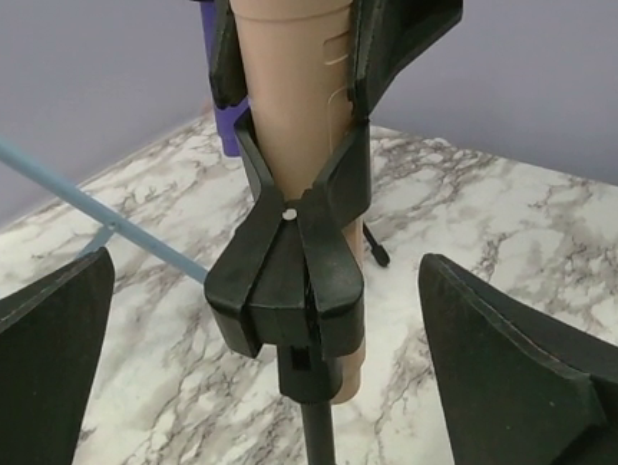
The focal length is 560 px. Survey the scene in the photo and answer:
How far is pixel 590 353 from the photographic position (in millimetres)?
85

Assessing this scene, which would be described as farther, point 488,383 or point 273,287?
point 273,287

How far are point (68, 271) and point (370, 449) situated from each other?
13.43 inches

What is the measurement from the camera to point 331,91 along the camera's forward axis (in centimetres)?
15.9

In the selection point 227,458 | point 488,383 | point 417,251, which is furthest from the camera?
point 417,251

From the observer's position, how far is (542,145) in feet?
2.413

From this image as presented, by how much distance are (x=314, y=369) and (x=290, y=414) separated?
0.918 ft

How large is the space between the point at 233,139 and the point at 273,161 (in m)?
0.336

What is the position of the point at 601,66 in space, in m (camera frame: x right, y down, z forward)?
(0.337, -0.192, 0.644)

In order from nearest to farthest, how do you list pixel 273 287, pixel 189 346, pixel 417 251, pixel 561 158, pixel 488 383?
1. pixel 488 383
2. pixel 273 287
3. pixel 189 346
4. pixel 417 251
5. pixel 561 158

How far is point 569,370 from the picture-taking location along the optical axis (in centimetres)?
7.7

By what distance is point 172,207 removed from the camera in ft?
2.254

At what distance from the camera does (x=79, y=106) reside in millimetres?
725

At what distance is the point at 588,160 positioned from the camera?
27.99 inches

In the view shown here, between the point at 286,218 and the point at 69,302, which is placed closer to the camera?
the point at 69,302

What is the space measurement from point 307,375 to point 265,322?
0.048 m

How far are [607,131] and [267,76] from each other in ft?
2.126

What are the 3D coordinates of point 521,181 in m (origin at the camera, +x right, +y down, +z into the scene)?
(0.254, -0.062, 0.679)

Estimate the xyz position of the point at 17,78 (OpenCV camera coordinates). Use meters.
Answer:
(-0.348, -0.184, 0.646)

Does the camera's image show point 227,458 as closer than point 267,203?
No

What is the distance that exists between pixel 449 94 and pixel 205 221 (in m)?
0.379

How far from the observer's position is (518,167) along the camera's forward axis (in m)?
0.707

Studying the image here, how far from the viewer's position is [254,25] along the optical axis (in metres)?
0.147
